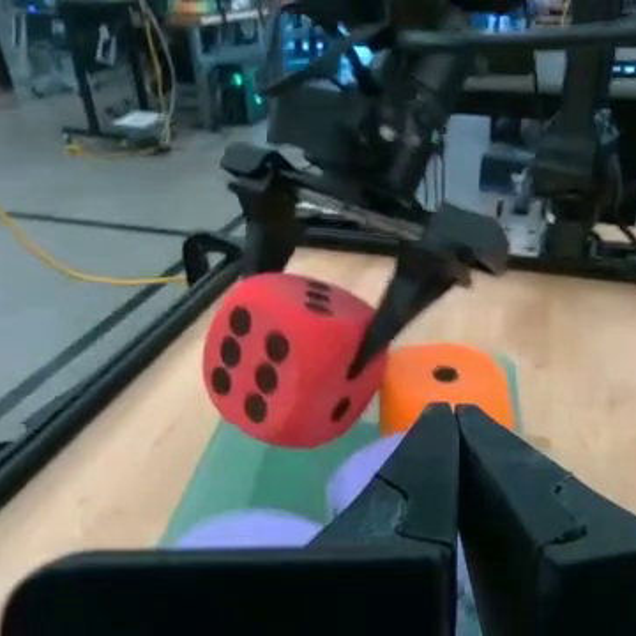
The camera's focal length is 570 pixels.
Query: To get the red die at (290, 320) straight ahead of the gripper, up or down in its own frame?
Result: Down.
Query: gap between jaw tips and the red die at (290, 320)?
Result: 8.1 in.
